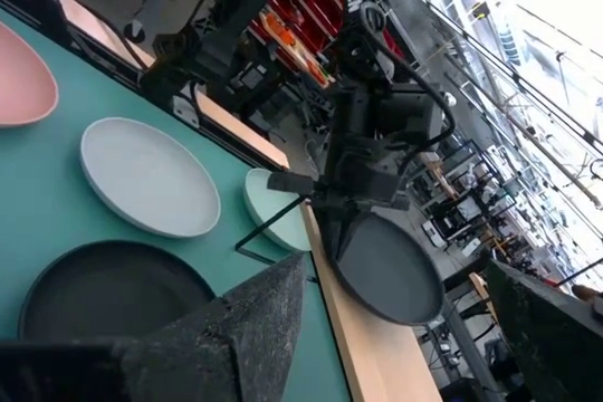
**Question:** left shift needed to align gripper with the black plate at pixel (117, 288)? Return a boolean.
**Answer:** true

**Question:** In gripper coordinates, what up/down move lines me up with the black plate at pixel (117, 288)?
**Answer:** down by 156 millimeters

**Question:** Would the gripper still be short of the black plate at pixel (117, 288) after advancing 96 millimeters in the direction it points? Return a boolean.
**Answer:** true

